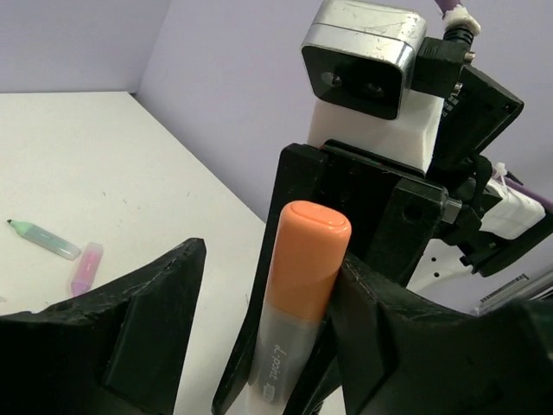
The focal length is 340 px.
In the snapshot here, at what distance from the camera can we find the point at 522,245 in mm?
420

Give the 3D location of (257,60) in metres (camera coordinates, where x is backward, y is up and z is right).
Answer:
(-0.752, 0.335, -0.041)

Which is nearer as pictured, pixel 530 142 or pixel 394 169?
pixel 394 169

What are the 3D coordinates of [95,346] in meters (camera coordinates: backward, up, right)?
(-0.063, -0.025, -0.034)

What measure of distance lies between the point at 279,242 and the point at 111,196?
0.600 m

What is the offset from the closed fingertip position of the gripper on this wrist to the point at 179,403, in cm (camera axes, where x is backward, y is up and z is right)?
(-29.6, -23.8, -12.3)

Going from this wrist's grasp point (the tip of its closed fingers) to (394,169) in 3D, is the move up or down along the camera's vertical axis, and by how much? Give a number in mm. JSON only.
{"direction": "up", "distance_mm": 35}

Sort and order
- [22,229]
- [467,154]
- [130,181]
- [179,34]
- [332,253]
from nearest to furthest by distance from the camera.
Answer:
[332,253] < [467,154] < [22,229] < [130,181] < [179,34]

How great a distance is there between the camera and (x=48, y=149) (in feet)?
2.021

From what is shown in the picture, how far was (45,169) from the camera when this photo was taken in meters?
0.580

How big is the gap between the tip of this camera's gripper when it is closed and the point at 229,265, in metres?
0.531

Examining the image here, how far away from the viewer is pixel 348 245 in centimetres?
16.2

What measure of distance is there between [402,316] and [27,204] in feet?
2.000

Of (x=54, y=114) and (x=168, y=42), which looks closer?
(x=54, y=114)

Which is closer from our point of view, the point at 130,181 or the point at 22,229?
the point at 22,229

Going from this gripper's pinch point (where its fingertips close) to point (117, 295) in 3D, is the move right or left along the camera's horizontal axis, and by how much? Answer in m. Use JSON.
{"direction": "left", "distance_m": 0.034}

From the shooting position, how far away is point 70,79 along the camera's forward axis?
2.480 feet

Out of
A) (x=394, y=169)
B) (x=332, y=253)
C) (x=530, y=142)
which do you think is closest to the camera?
(x=332, y=253)

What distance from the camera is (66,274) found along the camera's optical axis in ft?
1.568

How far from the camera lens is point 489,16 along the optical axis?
0.542 metres

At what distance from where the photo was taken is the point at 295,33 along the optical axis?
698mm

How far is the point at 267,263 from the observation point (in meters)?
0.152

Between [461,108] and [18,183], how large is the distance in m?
0.620

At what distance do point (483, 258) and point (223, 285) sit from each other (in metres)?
0.418

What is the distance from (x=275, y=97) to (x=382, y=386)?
751 mm

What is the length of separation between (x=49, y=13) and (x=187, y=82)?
0.305m

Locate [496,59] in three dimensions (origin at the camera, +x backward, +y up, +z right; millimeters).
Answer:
(-553, 249, 362)
